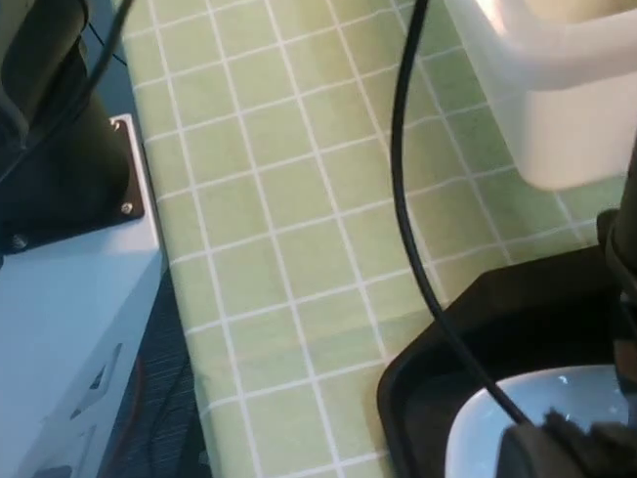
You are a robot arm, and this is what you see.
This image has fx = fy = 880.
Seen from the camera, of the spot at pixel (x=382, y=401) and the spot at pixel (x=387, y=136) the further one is the spot at pixel (x=387, y=136).
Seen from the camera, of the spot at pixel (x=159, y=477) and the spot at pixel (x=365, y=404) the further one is the spot at pixel (x=159, y=477).
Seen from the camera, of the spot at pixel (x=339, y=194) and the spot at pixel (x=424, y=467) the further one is the spot at pixel (x=339, y=194).
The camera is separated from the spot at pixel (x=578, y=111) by 17.3 inches.
